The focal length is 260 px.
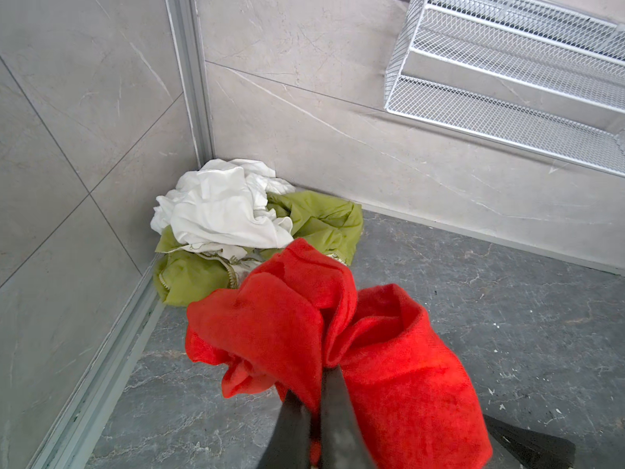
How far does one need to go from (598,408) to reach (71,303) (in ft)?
2.911

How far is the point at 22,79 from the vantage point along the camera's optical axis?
247 mm

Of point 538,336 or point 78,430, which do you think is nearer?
point 78,430

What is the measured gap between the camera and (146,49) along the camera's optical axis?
0.387 m

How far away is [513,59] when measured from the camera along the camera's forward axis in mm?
380

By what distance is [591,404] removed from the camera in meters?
0.489

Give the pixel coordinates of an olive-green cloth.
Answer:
(320,219)

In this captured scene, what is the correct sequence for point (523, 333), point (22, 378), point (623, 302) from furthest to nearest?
point (623, 302)
point (523, 333)
point (22, 378)

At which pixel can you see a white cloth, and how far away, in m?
[222,210], 0.401 m

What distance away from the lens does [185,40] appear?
1.458ft

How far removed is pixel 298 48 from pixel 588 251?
2.856 feet

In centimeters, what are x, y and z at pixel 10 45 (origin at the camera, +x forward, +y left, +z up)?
(23.2, 26.7, 15.6)

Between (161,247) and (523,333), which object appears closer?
(161,247)

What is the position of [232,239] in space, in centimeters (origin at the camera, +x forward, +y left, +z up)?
(39.5, 11.8, -0.6)

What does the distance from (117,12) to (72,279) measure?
328 mm

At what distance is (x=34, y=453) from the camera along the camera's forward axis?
1.242ft

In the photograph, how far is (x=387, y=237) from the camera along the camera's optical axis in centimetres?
62.3

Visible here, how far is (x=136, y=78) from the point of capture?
0.382 m

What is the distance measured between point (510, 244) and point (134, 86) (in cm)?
86.5
